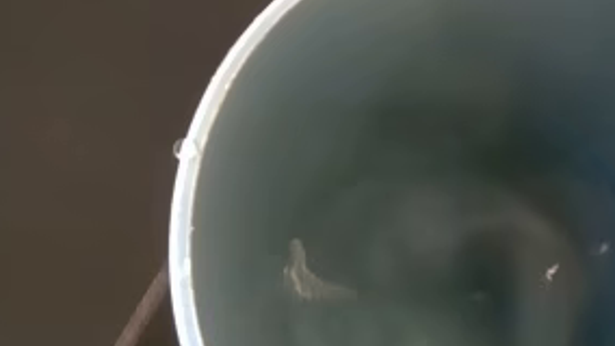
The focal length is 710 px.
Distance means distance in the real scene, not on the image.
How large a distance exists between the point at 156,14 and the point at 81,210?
86mm

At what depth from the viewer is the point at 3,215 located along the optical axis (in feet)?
0.866

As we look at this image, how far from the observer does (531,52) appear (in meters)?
0.095

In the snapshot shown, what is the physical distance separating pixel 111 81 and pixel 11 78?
3.4 centimetres

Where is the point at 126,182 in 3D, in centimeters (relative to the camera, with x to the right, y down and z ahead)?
(-6.7, 0.4, 28.2)

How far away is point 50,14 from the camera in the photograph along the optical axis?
28.6cm

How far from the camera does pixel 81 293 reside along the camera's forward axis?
0.267m

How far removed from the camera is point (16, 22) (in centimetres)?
28.1

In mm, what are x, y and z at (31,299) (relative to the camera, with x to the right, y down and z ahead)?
(-95, 45, 260)

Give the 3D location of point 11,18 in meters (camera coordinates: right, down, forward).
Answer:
(-0.105, -0.055, 0.281)

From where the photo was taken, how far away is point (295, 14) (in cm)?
7.7

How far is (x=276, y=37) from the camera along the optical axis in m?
0.078

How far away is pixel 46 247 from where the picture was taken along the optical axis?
0.874 feet

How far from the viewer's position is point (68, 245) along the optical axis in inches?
10.59
